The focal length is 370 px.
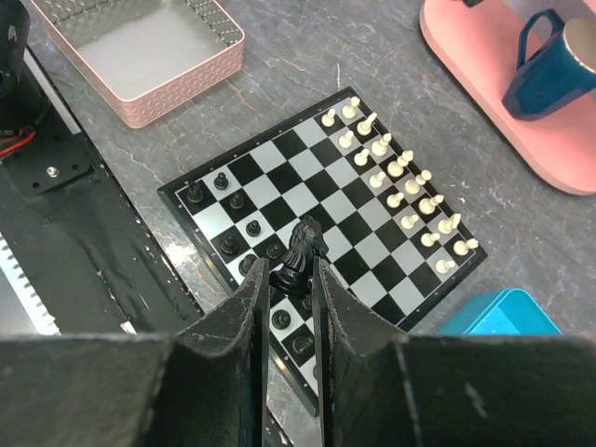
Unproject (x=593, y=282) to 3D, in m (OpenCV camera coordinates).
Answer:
(0.403, 0.080, 0.488)

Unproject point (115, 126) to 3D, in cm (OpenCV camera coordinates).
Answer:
(-20.6, -11.2, 41.3)

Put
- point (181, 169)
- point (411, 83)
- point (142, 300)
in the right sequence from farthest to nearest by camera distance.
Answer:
1. point (411, 83)
2. point (181, 169)
3. point (142, 300)

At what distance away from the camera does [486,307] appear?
0.383m

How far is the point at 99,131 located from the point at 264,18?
0.909 feet

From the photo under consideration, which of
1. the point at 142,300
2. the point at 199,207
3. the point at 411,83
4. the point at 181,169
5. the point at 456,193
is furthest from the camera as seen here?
the point at 411,83

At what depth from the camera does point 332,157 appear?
0.441 metres

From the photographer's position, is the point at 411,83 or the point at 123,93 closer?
the point at 123,93

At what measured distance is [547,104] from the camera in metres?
0.465

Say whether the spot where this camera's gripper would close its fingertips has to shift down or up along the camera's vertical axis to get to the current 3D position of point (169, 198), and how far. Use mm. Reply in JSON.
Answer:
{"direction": "up", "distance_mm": 45}

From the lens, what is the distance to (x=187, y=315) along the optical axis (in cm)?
36.5

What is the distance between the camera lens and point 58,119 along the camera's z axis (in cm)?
39.4

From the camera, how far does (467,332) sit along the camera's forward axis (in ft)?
1.201

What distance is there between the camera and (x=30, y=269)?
346mm

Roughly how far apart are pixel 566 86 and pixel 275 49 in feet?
1.199

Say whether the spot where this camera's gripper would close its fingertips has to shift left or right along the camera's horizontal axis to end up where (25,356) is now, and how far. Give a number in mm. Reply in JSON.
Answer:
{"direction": "left", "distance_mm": 23}

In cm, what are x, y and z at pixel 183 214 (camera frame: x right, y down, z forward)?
(-11.7, -1.0, 38.0)

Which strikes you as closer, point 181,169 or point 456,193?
point 181,169

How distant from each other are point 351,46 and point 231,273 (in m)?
0.376

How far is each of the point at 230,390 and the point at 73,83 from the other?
1.580 feet

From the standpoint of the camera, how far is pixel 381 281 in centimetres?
40.4

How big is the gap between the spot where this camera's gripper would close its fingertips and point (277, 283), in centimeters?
1.5

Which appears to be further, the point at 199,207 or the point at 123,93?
the point at 123,93

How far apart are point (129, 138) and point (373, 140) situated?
292 mm

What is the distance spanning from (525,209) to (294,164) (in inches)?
13.12

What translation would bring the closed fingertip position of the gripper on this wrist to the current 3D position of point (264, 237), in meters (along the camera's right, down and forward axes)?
(-0.032, -0.004, 0.242)

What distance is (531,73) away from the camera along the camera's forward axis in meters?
0.458
